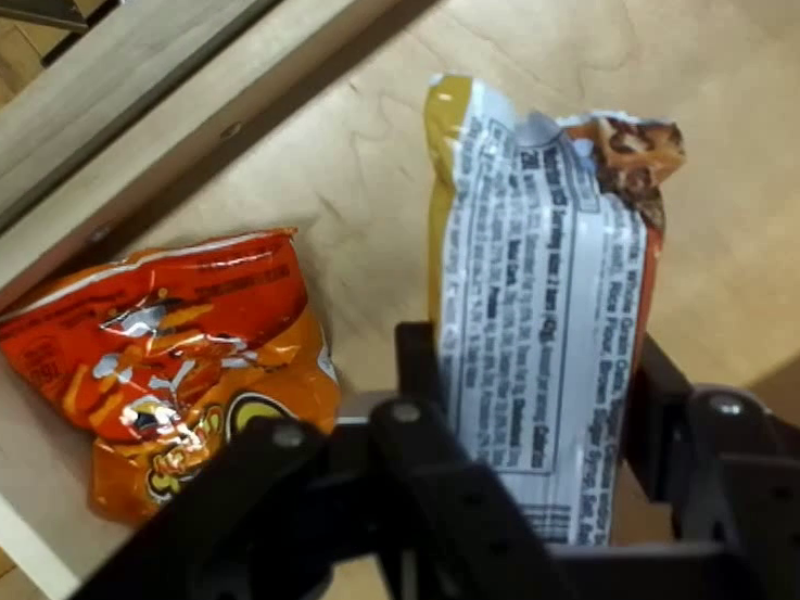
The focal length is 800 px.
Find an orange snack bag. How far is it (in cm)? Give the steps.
Position in the image: (167, 345)
Edges: (66, 417), (307, 299)
Apparent span = sqrt((307 - 66)**2 + (417 - 299)**2) = 268 px
Actual span ~ 9.7 cm
Depth = focal length * actual span / apparent span = 800 * 9.7 / 268 = 29.0 cm
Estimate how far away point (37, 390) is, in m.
0.298
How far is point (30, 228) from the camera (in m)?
0.231
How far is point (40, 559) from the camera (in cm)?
26.6
